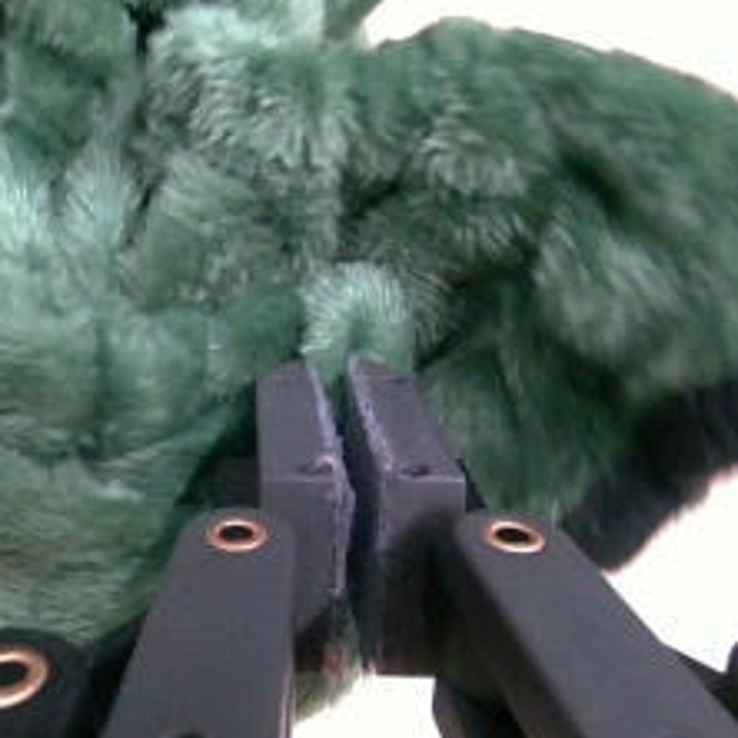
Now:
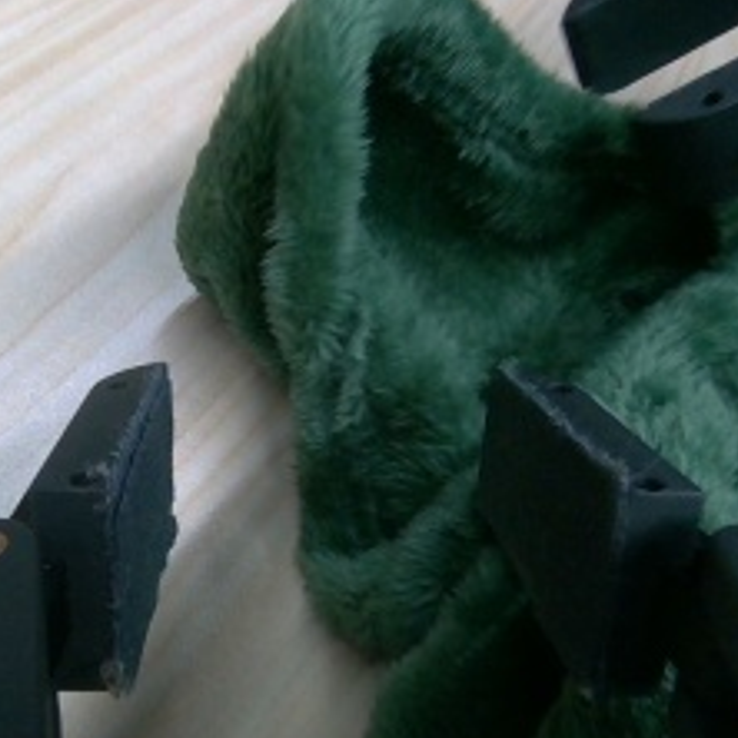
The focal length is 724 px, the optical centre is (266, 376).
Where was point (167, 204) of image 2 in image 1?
out of view
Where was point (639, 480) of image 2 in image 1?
on the gripper
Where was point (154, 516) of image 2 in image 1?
on the gripper
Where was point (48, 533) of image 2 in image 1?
on the gripper
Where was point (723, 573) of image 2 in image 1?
on the gripper
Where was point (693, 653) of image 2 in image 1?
on the gripper
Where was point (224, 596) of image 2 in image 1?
out of view
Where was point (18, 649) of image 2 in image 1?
on the gripper
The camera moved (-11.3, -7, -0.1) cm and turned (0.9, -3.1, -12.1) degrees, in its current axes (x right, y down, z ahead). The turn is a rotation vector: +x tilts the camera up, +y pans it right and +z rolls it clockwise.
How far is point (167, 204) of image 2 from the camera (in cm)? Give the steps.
Match in image 1: out of view, so can't triangulate
Depth ~ 16.5 cm
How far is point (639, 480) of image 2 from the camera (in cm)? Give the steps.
Match in image 1: it moves with the camera, so can't triangulate
Depth ~ 7.0 cm
